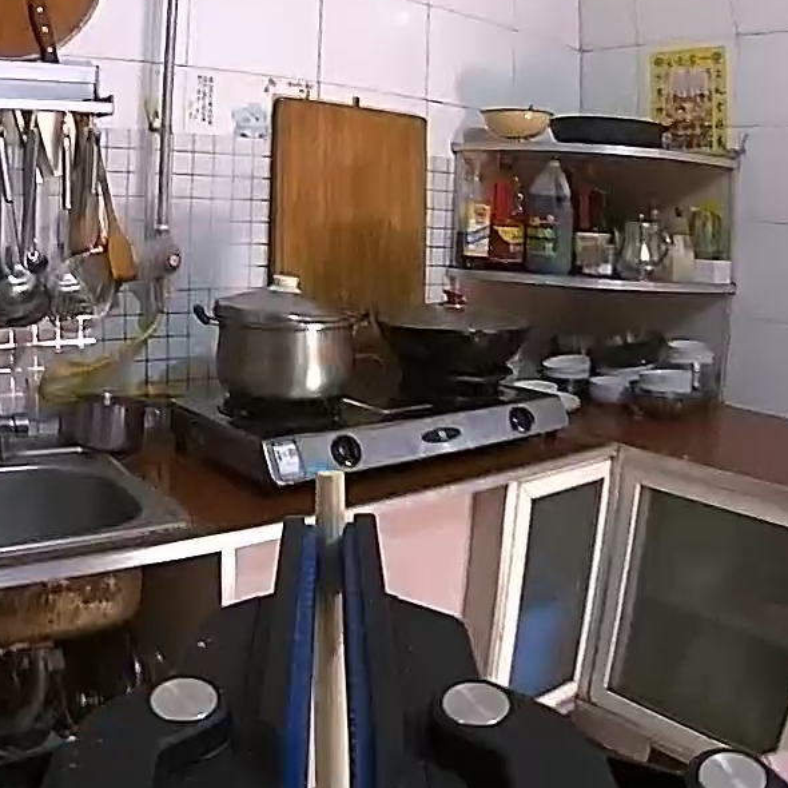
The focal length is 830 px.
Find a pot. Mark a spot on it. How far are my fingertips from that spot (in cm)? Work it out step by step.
Where the fingertips would meet: at (324, 553), depth ≈ 13.1 cm
Pot: at (285, 347), depth ≈ 137.9 cm
Forward = object depth − fingertip depth = 137.9 − 13.1 = 124.8 cm
Right of the fingertips ≈ -6.8 cm
Down from the fingertips ≈ -1.9 cm
Straight-line distance = √(forward² + right² + down²) = √(124.8² + (-6.8)² + (-1.9)²) = 125.0 cm
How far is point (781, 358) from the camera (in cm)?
188.3
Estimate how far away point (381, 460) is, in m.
1.37
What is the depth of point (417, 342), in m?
1.62
